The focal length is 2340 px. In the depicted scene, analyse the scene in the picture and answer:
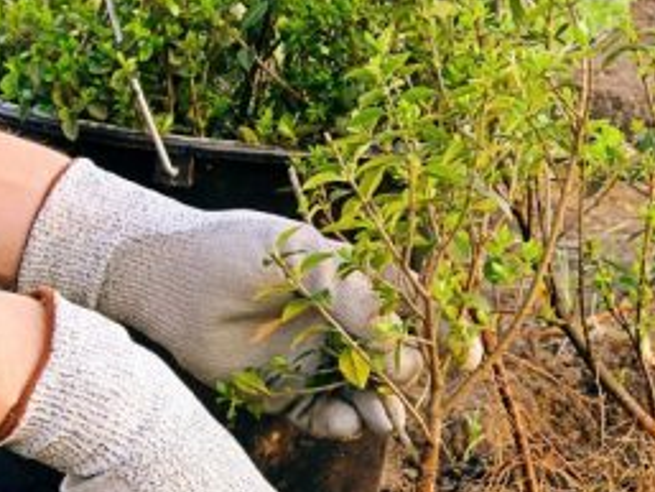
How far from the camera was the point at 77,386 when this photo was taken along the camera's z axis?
203cm

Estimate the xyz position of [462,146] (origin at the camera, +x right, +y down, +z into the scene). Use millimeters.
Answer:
(135, -100, 2352)

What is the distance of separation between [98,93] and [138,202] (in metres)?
0.28

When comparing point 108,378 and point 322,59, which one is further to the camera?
point 322,59

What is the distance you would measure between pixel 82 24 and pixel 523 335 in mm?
841

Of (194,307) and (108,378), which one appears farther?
(194,307)

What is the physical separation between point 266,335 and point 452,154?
311 millimetres

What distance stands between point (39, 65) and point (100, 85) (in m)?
0.07

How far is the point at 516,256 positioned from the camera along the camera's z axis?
2.54 m

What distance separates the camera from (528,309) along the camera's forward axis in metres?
2.44

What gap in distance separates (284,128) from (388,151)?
0.45 feet

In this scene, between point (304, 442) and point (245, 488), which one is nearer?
point (245, 488)

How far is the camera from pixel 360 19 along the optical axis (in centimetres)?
268

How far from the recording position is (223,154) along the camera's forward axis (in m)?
2.67

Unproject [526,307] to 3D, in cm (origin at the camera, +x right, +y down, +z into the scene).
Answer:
(21, 6, 243)

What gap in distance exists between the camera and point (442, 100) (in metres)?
2.46

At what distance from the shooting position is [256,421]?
2.72 metres

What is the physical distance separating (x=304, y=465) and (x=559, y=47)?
1.93 feet

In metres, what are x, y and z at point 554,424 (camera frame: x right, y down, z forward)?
(0.30, 0.24, 3.12)

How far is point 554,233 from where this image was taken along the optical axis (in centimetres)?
246

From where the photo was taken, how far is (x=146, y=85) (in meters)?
2.83
